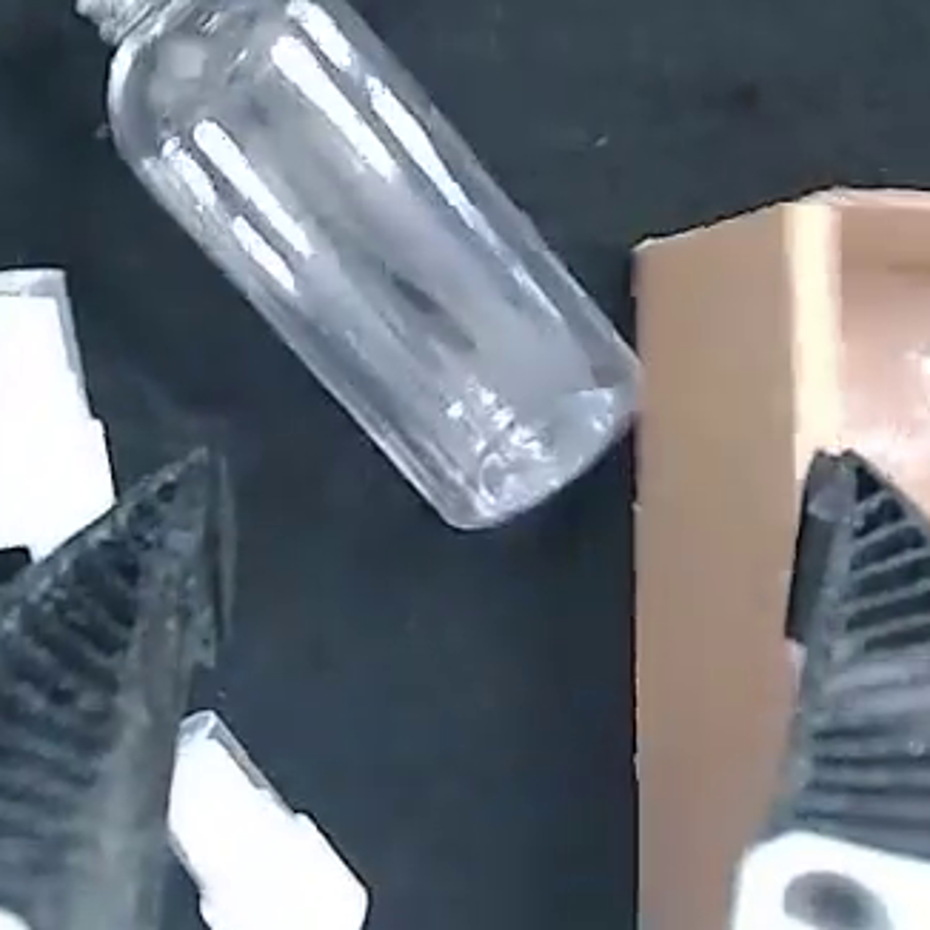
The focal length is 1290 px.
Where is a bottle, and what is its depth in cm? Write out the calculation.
Location: (275, 126)
Endpoints: (240, 286), (436, 112)
Size in pixels = √((436 - 240)² + (286 - 112)²) = 262 px
True size ≈ 4.3 cm
Distance = focal length · true size / size in pixels = 1290 · 4.3 / 262 = 21.2 cm
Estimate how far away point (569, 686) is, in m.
0.243
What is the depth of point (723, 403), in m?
0.219
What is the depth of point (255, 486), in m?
0.227
